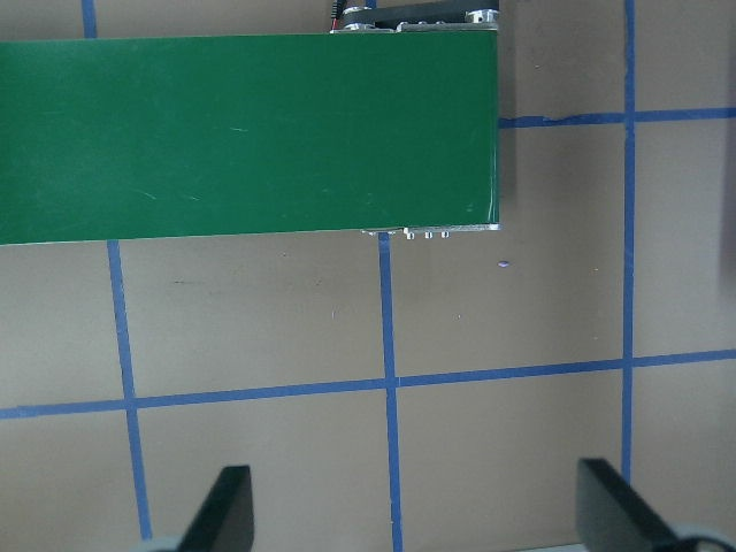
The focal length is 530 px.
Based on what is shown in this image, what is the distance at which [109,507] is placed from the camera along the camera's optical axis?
510 millimetres

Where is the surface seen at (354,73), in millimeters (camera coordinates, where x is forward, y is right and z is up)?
(407, -14, 155)

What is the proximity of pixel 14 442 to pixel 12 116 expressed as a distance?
300mm

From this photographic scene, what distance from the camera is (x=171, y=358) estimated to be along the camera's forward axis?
0.495 meters

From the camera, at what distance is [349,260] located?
49.5cm

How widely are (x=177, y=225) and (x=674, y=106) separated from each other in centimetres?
46.0

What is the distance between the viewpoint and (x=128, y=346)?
49.0 centimetres

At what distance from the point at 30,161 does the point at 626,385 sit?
1.855ft

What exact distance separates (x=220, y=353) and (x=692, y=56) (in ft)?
1.714

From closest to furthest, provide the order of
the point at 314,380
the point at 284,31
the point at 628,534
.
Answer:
the point at 628,534, the point at 284,31, the point at 314,380

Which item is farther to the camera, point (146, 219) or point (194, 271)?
point (194, 271)

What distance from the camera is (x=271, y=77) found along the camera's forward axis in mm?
403

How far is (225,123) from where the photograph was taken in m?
0.405

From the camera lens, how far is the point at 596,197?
506 mm

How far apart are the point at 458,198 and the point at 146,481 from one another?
39.4 centimetres

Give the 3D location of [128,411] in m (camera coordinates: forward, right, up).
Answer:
(0.499, -0.229, -0.128)

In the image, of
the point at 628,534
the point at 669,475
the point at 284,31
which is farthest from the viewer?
the point at 669,475

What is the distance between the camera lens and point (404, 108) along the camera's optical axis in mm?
414

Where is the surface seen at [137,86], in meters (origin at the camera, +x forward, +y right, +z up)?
(0.396, -0.176, 0.141)

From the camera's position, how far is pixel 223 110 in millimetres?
403

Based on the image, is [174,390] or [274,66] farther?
[174,390]

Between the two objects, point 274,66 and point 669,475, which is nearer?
point 274,66

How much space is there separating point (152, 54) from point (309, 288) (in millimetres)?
229
